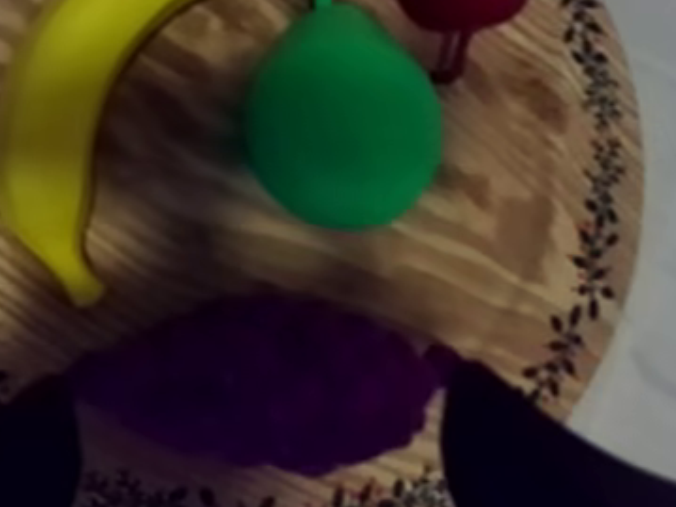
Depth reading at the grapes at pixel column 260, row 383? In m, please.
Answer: about 0.209 m
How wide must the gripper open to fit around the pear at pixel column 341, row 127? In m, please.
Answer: about 0.064 m
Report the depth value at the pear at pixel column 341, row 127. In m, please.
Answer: about 0.215 m
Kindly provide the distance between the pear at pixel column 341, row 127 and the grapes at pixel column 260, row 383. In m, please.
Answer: about 0.079 m
